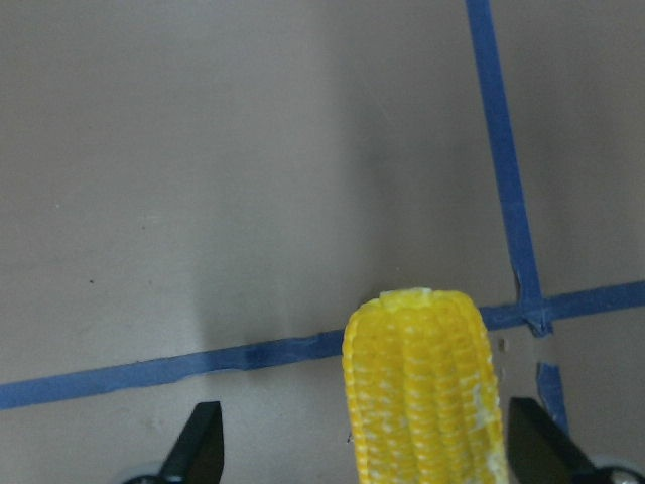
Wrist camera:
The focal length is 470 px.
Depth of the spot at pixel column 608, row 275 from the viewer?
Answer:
About 7.6 in.
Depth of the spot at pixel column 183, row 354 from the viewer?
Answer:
About 7.5 in.
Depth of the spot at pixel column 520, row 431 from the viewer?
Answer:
About 5.4 in.
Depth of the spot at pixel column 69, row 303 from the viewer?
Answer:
About 7.5 in.
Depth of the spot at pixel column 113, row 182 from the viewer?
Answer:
About 7.6 in.
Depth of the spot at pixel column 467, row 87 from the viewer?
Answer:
About 7.7 in.
